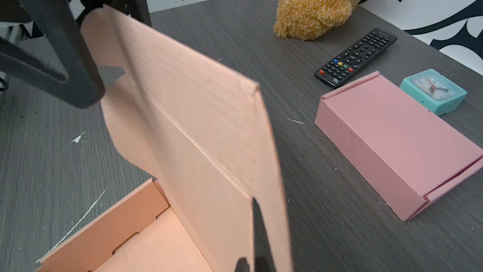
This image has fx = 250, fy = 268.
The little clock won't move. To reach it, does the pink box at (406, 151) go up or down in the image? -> Up.
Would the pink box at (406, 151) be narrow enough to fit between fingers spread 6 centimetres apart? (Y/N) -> N.
